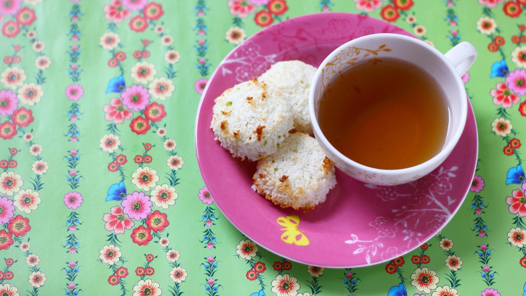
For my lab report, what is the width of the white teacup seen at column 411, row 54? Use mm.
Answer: 96mm
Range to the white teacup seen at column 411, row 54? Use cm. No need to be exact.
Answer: 36cm
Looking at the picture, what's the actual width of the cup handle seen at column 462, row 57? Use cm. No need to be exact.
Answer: 2cm
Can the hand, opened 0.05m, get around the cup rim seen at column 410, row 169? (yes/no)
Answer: no
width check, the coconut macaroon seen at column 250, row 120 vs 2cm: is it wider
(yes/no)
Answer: yes
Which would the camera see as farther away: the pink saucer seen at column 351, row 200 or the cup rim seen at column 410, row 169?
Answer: the pink saucer
